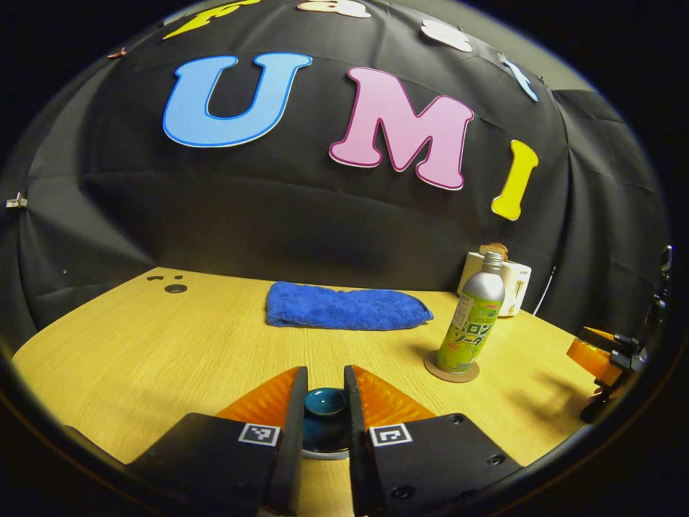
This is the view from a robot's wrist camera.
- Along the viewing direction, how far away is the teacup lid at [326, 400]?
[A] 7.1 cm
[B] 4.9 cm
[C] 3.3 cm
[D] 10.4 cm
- [D]
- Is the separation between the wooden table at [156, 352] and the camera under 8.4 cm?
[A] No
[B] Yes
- [A]
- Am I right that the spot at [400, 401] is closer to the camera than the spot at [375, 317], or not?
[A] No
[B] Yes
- [B]
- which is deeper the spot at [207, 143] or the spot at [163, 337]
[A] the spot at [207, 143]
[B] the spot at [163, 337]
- [A]
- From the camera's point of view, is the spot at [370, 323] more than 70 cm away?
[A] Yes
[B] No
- [B]
